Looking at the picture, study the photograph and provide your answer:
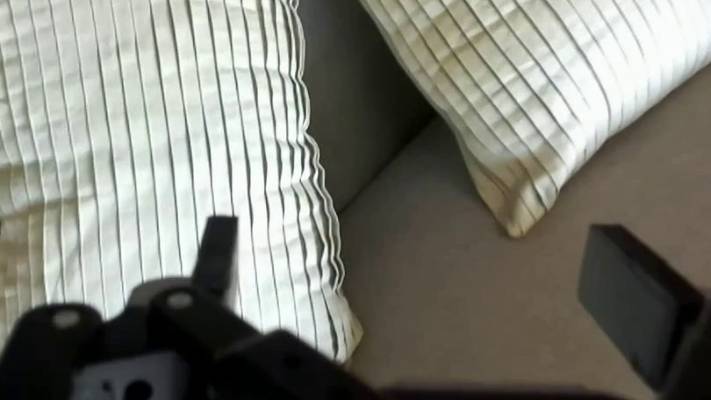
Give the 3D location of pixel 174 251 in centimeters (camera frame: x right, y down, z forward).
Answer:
(-12.0, 3.4, 41.7)

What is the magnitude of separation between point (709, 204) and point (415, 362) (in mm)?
230

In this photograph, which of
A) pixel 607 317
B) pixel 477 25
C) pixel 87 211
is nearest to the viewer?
pixel 607 317

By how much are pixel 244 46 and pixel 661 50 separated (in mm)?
304

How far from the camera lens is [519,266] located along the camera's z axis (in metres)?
0.503

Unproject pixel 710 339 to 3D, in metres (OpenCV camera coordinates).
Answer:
(0.055, 0.022, 0.108)

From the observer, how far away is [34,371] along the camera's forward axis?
0.090 meters

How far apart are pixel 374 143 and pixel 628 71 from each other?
0.797 ft

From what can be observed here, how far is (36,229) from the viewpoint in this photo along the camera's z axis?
396mm

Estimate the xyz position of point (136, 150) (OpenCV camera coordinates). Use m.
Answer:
(-0.143, -0.032, 0.407)

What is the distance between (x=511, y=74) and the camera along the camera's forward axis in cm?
48.5

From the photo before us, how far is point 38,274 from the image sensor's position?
0.393 m

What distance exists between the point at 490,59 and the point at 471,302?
0.181 metres

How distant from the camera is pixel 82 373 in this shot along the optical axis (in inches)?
3.78

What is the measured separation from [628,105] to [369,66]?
237 mm

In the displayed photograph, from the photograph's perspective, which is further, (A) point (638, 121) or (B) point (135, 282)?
(A) point (638, 121)

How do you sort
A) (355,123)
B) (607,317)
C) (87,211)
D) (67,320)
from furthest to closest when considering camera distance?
(355,123) > (87,211) > (607,317) > (67,320)

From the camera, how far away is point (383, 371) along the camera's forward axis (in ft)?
1.612

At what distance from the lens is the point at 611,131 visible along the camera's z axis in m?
0.514

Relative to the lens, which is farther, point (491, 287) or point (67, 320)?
point (491, 287)

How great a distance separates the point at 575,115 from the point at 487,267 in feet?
0.425

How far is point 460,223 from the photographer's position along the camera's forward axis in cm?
55.3

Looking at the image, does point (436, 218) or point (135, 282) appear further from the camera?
point (436, 218)
